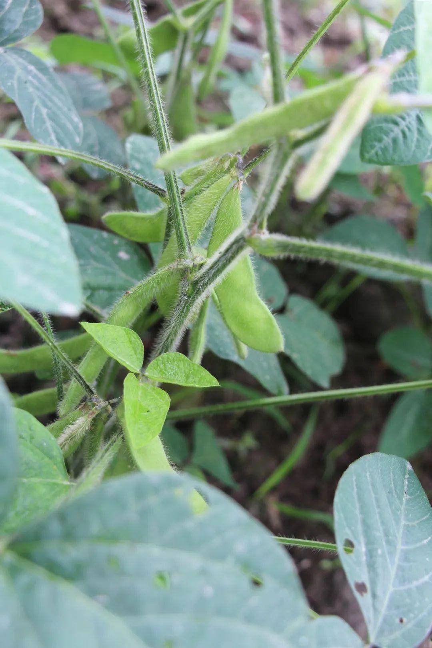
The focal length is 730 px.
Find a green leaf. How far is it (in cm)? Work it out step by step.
Location: (253, 359)
Edges: (207, 323), (287, 391)
Span in pixels = sqrt((287 - 207)**2 + (391 - 323)**2) = 105 px
Actual span ~ 4.2 cm
Depth = focal length * actual span / span in pixels = 730 * 4.2 / 105 = 29.2 cm
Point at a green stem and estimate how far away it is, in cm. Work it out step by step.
Location: (54, 347)
Edges: (11, 300), (95, 396)
Span in pixels = sqrt((95 - 11)**2 + (396 - 300)**2) = 128 px
Actual span ~ 3.8 cm
Depth = focal length * actual span / span in pixels = 730 * 3.8 / 128 = 21.7 cm
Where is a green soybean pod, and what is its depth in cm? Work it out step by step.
Location: (242, 287)
Edges: (224, 197), (259, 351)
Span in pixels = sqrt((259 - 224)**2 + (351 - 197)**2) = 158 px
Actual span ~ 4.7 cm
Depth = focal length * actual span / span in pixels = 730 * 4.7 / 158 = 21.7 cm
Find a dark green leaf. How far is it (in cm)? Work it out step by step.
Location: (107, 266)
Edges: (91, 227), (119, 297)
Span in pixels = sqrt((119 - 91)**2 + (297 - 227)**2) = 75 px
Actual span ~ 3.0 cm
Depth = focal length * actual span / span in pixels = 730 * 3.0 / 75 = 29.2 cm
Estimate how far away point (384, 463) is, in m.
0.225
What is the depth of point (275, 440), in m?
0.398
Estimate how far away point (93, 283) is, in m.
0.285
